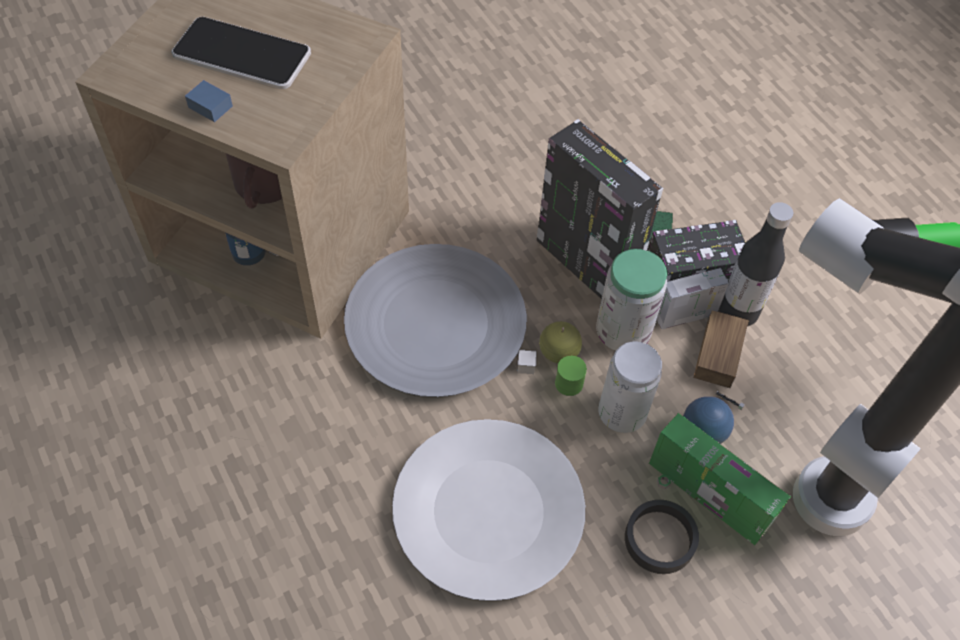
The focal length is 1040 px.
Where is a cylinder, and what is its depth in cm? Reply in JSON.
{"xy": [570, 375], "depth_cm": 141.5}
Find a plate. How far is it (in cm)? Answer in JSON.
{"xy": [435, 320], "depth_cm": 150.5}
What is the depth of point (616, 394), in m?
1.340
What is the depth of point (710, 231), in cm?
152.5
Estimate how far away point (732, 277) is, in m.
1.462
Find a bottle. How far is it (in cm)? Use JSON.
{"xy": [757, 267], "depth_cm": 140.1}
